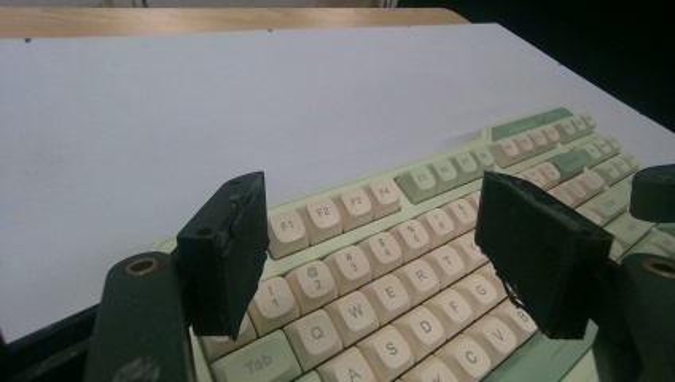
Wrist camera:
Please report the distance between the lens and pixel (414,290). (in cm) Just the number. 15.1
Does pixel (449,296) appear deeper in the image than pixel (250,255)? Reply YES or NO. YES.
From where this photo was taken, how far away is pixel (650,53), in cm? Just the number. 51.5
I'm checking: pixel (118,288) further than 5 cm from the camera? Reply YES or NO. YES.
Given pixel (433,199) and pixel (591,58), return the one closer to the camera. pixel (433,199)
Give the 3D distance separating pixel (118,288) and pixel (591,58). (in cm) Just the number. 74.6
